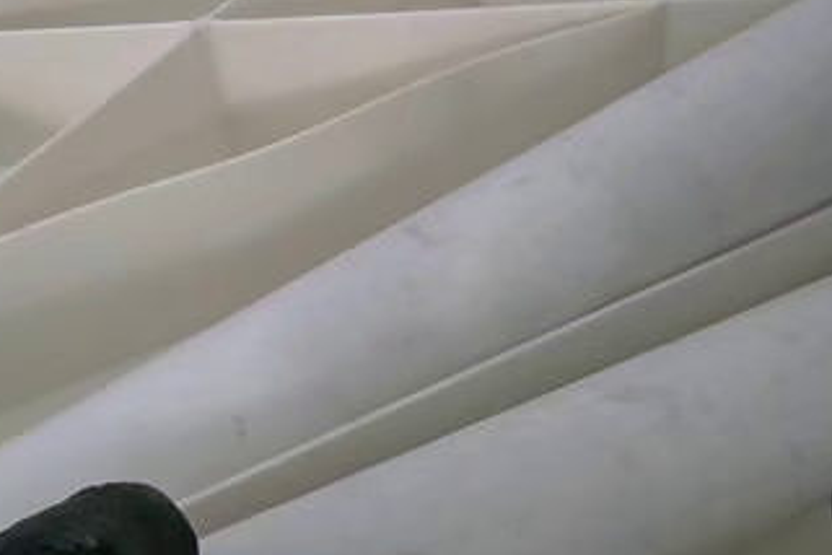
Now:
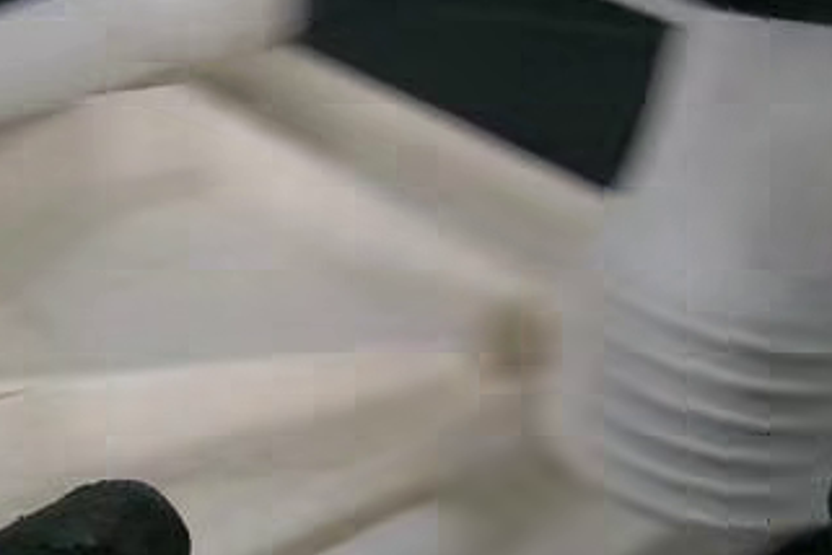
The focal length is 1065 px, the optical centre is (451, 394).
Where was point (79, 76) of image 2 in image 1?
out of view
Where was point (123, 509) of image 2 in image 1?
on the gripper
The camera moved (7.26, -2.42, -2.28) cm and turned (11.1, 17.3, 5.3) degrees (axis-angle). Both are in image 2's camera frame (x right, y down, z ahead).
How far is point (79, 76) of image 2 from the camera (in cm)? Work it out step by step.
In image 1: out of view, so can't triangulate
Estimated depth ≈ 35.2 cm
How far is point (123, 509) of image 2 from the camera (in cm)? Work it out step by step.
In image 1: it moves with the camera, so can't triangulate
Estimated depth ≈ 8.9 cm
